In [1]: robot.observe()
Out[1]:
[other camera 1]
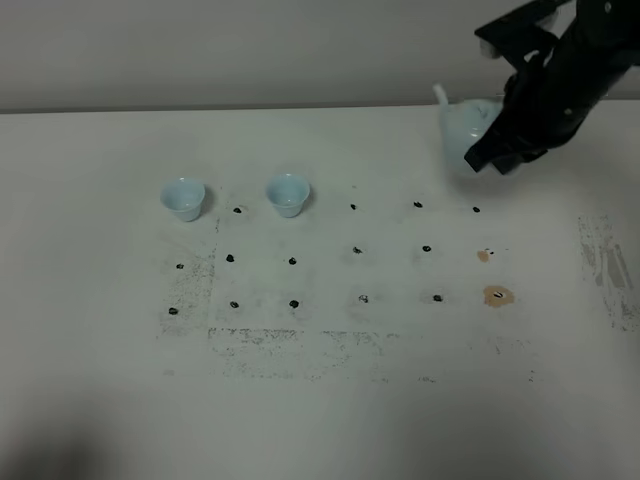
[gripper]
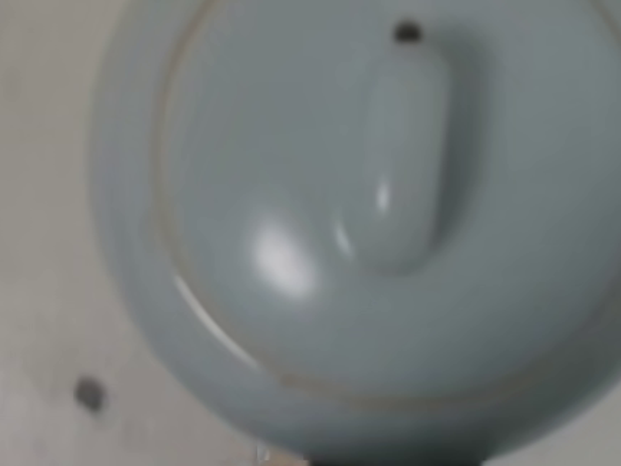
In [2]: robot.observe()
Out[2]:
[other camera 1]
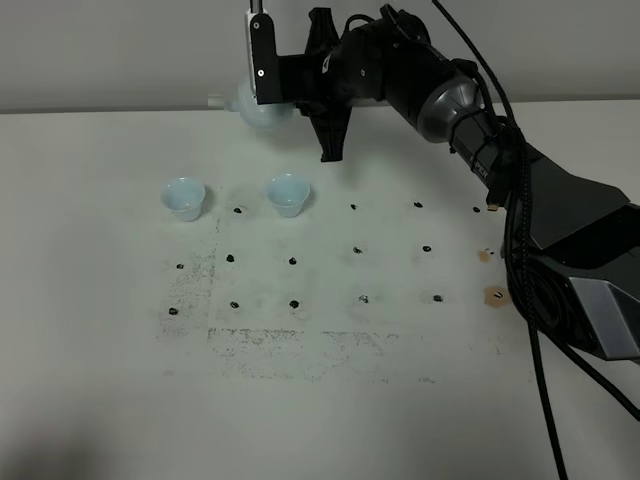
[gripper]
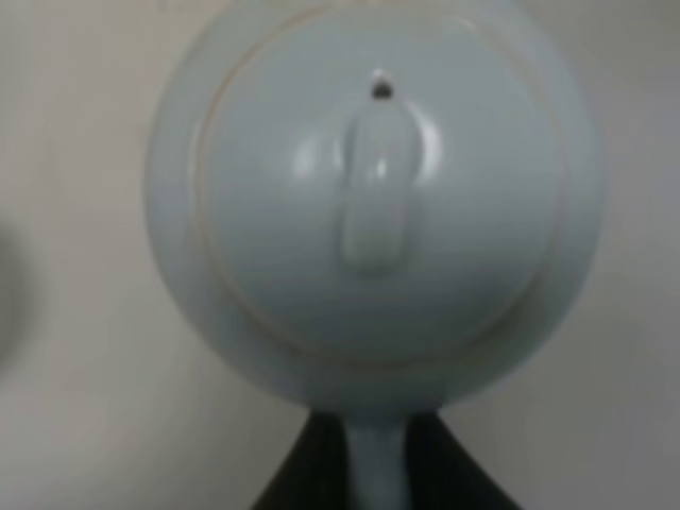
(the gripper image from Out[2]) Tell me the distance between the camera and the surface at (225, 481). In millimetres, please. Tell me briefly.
247 mm, roughly.
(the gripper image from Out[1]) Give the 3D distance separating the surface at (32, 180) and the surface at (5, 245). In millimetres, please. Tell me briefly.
It comes to 22 mm.
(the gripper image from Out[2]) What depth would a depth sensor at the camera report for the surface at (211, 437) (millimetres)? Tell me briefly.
The depth is 242 mm.
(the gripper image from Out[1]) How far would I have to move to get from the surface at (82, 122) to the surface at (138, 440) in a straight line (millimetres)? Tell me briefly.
Estimated: 102 mm.
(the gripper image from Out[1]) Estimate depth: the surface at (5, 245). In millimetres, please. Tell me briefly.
281 mm.
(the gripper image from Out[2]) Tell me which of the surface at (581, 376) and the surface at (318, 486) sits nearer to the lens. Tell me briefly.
Going with the surface at (318, 486).
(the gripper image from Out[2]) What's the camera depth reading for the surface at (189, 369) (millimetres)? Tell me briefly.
I'd say 235 mm.
